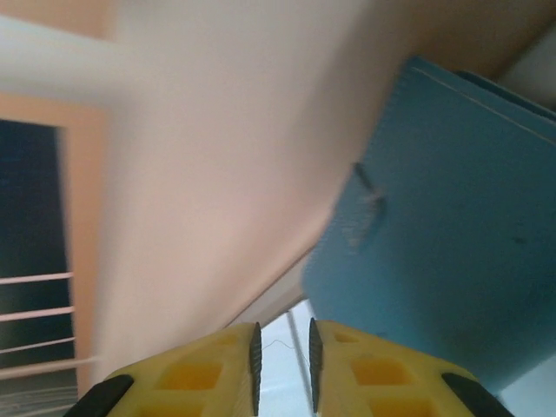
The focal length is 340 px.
* **depth of the spot at pixel (182, 72):** 3.6 in.
* **camera range to the spot at pixel (320, 316):** 5.6 in.
* **the spot at pixel (445, 135) depth from viewpoint:** 3.6 in.
* **estimated depth of the spot at pixel (296, 339):** 7.5 in.
* **nearer of the spot at pixel (487, 360) and the spot at pixel (335, 314):** The spot at pixel (487, 360).
